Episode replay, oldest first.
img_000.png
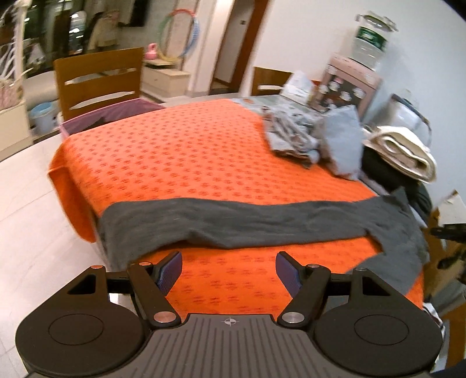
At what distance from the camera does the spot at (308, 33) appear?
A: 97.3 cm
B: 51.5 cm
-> A
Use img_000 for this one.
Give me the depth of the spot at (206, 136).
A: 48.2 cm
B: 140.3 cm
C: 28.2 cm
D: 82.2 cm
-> A
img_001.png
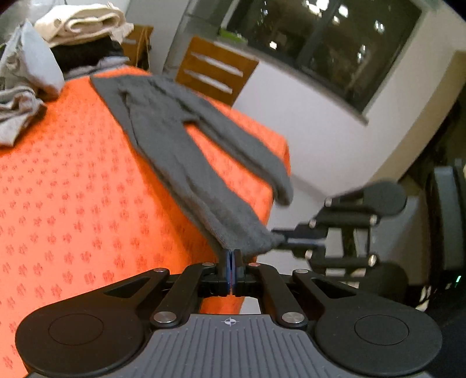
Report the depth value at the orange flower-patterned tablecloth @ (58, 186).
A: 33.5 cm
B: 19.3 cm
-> B
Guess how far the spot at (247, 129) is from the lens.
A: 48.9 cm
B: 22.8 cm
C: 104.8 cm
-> A
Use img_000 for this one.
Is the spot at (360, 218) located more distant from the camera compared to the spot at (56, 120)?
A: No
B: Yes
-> A
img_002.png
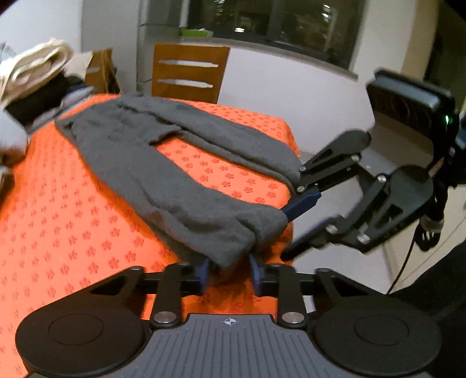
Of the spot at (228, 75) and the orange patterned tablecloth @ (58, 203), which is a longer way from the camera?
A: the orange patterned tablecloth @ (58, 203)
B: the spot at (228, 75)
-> B
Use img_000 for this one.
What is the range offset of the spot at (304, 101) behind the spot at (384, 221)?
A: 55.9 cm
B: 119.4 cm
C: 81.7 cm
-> A
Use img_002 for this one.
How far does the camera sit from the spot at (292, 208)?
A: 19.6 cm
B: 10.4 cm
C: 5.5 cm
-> A
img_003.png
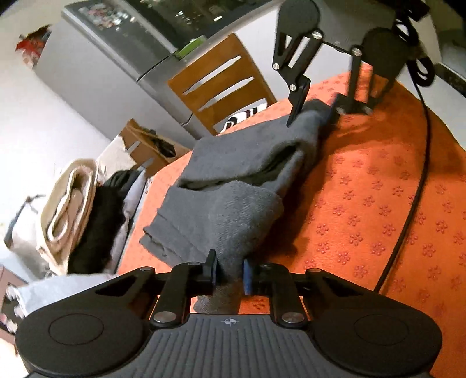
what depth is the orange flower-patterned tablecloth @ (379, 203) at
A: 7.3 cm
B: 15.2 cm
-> B
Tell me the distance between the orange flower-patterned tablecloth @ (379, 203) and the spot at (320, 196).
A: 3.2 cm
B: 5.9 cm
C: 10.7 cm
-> B
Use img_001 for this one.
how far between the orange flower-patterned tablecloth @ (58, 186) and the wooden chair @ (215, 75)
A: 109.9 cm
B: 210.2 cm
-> A
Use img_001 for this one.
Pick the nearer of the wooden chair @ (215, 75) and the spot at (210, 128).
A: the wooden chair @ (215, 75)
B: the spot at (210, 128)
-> B
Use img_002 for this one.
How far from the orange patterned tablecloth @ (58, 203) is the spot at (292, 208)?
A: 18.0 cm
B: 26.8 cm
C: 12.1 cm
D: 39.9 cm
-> B
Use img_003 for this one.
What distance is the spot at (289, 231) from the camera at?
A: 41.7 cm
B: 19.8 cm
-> B
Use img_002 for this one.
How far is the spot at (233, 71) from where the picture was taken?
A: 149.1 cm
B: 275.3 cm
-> A
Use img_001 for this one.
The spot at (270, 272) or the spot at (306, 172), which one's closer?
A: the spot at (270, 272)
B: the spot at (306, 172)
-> A
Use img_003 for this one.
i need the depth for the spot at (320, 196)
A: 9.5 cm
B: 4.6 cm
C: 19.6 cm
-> C
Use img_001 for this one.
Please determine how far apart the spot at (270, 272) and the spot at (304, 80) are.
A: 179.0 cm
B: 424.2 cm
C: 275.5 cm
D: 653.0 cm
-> A
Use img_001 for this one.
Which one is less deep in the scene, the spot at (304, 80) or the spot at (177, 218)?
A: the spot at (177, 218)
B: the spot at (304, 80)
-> A
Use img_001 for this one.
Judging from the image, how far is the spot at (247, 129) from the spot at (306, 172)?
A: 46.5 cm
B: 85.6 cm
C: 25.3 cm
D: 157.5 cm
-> D
